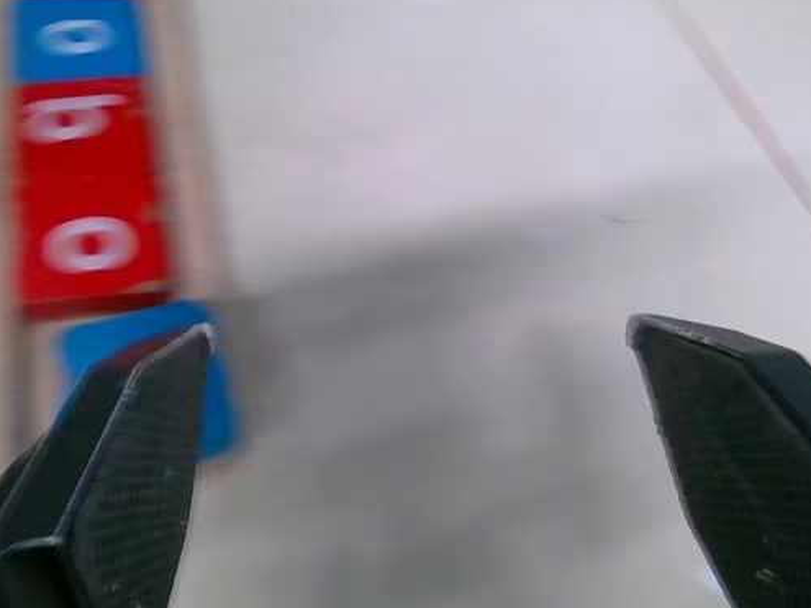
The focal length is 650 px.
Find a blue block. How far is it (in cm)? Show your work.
Pixel: (71, 36)
Opposite edges: (13, 39), (140, 39)
Span in pixels = 140 - 13 = 127 px
Real span ≈ 3.1 cm
Depth = focal length · real span / span in pixels = 650 · 3.1 / 127 = 15.9 cm
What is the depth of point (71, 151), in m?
0.151
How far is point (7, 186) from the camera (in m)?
0.148
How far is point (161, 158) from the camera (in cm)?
16.0
